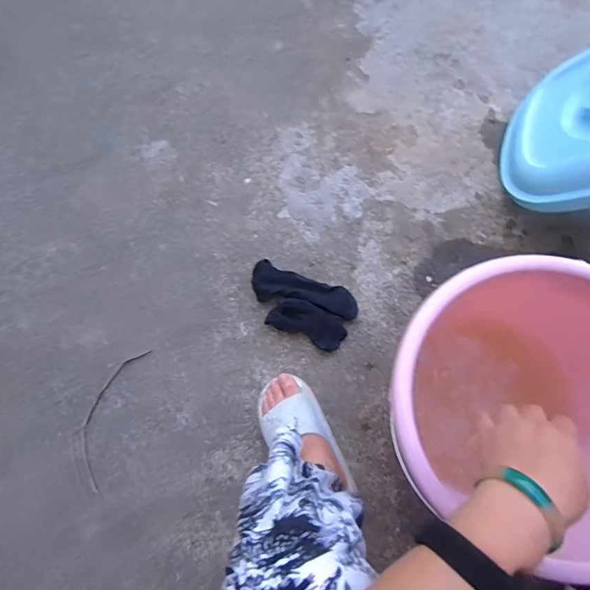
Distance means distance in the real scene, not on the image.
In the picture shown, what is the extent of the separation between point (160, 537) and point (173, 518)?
3.3 centimetres

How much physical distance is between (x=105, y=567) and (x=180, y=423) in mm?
243

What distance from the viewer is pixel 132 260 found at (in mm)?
811

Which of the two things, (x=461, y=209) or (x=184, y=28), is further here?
(x=184, y=28)

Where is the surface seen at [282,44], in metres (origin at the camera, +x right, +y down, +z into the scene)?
(-0.026, -0.548, 0.913)

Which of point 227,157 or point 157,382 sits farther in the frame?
point 227,157

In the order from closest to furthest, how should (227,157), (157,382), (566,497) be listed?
(566,497) → (157,382) → (227,157)

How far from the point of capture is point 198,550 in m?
0.695

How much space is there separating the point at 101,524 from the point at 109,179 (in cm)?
63.1

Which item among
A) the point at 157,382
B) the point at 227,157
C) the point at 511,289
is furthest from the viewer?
the point at 227,157

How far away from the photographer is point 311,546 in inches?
12.44

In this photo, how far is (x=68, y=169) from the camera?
2.813 feet

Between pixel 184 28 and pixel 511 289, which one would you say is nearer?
pixel 511 289

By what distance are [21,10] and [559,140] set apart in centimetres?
115.5

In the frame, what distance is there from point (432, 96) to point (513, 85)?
0.175 metres

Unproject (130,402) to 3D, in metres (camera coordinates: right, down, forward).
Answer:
(-0.292, 0.190, 0.753)

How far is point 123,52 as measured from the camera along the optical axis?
3.015 ft

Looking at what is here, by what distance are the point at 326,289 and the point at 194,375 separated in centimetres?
28.4

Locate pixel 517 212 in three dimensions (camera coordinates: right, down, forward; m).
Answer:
(0.428, -0.159, 0.796)

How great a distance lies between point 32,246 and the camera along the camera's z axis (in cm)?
83.2

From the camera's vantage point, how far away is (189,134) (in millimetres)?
872

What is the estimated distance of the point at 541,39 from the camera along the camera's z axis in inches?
34.62

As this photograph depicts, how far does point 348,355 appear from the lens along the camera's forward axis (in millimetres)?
752
